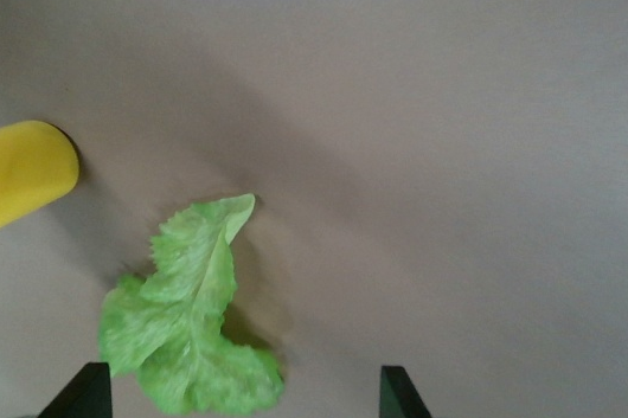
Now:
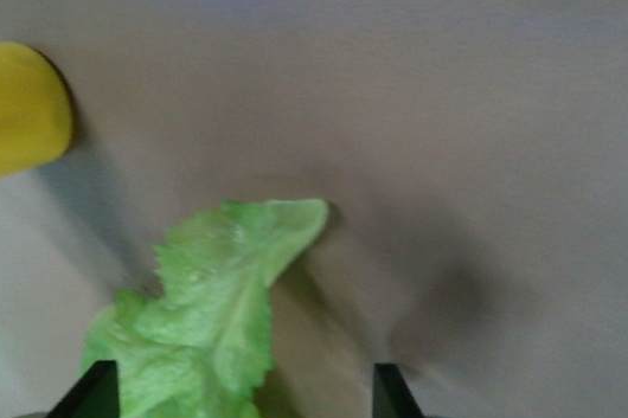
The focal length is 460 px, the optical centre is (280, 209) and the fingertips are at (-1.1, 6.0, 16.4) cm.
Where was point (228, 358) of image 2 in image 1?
[205, 299]
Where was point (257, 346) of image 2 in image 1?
[227, 280]
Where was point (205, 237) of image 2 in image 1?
[183, 227]
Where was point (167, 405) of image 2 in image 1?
[160, 353]
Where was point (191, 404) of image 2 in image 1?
[178, 346]
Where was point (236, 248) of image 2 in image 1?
[203, 230]
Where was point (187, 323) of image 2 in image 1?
[176, 285]
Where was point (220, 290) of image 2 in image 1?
[195, 259]
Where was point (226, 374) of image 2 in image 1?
[206, 307]
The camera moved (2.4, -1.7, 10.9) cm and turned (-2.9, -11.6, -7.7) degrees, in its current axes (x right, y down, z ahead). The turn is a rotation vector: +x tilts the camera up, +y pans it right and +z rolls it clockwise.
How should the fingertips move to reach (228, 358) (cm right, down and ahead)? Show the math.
Same point in image 1: (205, 299)
Lens distortion: small
With the camera's turn undone = (205, 299) rotated by (2.9, 11.6, 7.7) degrees = (289, 270)
Shift in y = 270 − 358 = -88 px
Pixels from centre = 270 − 209 = 61 px
Depth = (focal length × move down − pixels from centre × move ahead) / shift = (460 × (-1.7) − 61 × 10.9) / (-88) = (-782 − 664.9) / (-88) = -1446.9 / (-88) = 16.4 cm
Right of the camera = (x − centre x) × depth / focal length = (228 − 280) × 16.4 / 460 = -1.9 cm
Down from the camera = (y − centre y) × depth / focal length = (358 − 209) × 16.4 / 460 = 5.3 cm
Offset = (right, down, depth) − fingertips = (-1.9, 5.3, 16.4) − (-1.1, 6.0, 16.4) = (-0.8, -0.7, 0.0) cm
Would the fingertips close on that exact spot? yes
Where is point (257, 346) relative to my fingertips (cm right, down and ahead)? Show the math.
Same point in image 1: (227, 280)
Lens distortion: small
With the camera's turn undone = (227, 280) rotated by (2.9, 11.6, 7.7) degrees = (313, 255)
Shift in y = 255 − 346 = -91 px
Pixels from centre = 255 − 209 = 46 px
Depth = (focal length × move down − pixels from centre × move ahead) / shift = (460 × (-1.7) − 46 × 10.9) / (-91) = (-782 − 501.4) / (-91) = -1283.4 / (-91) = 14.1 cm
Right of the camera = (x − centre x) × depth / focal length = (257 − 280) × 14.1 / 460 = -0.7 cm
Down from the camera = (y − centre y) × depth / focal length = (346 − 209) × 14.1 / 460 = 4.2 cm
Offset = (right, down, depth) − fingertips = (-0.7, 4.2, 14.1) − (-1.1, 6.0, 16.4) = (0.4, -1.8, -2.3) cm
Would the fingertips close on that exact spot? no
